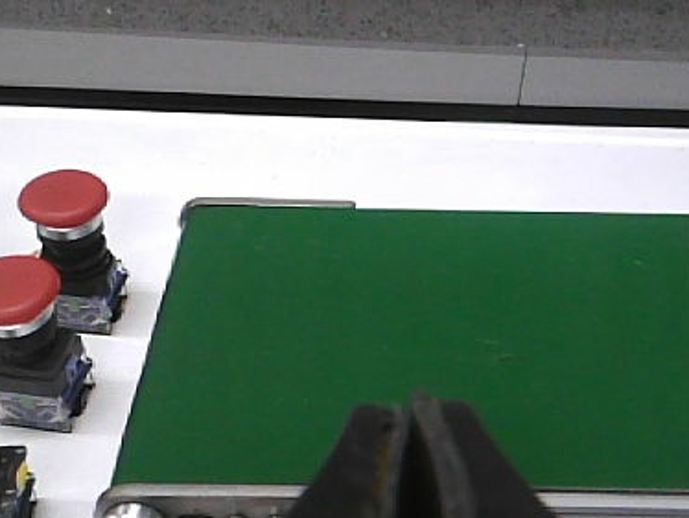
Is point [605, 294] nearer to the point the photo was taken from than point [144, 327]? Yes
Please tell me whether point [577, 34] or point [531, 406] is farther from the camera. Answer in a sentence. It's point [577, 34].
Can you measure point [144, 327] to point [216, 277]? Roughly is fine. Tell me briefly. Somewhere around 91 millimeters.
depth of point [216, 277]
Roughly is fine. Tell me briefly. Around 382 millimeters.
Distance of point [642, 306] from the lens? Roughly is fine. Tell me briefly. About 367 millimeters.
